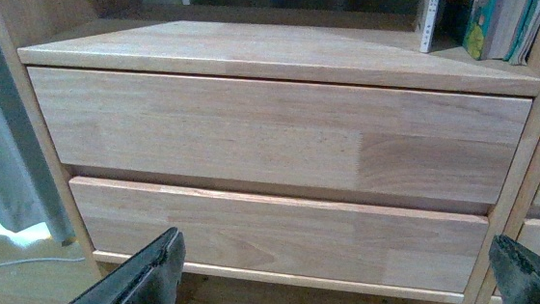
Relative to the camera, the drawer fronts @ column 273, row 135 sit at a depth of 430 millimeters.
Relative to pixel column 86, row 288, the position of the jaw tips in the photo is higher.
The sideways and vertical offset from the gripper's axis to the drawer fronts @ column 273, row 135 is 39 millimeters left and 118 millimeters down.
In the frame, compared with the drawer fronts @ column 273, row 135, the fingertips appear lower.
